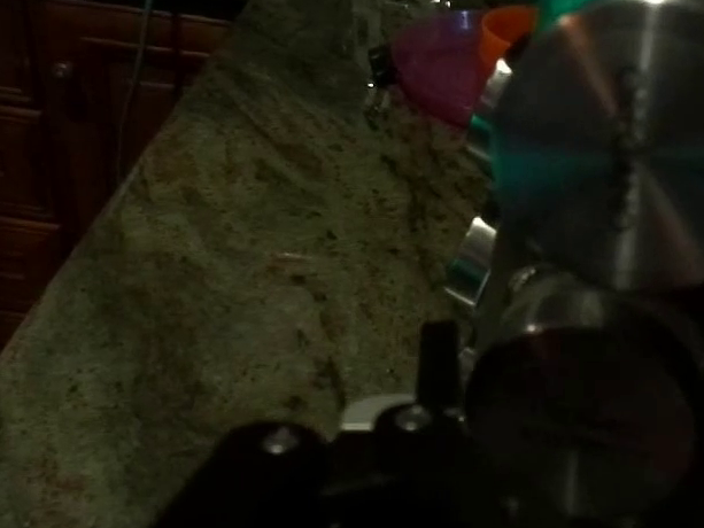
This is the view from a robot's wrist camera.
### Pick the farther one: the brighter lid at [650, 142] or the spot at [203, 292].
It would be the spot at [203, 292].

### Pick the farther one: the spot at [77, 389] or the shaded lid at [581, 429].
It would be the spot at [77, 389].

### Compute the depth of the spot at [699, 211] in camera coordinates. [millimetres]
About 116 millimetres from the camera.

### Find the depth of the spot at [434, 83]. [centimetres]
Roughly 65 centimetres.

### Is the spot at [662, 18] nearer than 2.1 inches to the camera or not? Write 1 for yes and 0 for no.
0

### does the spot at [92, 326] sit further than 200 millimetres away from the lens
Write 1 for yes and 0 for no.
1

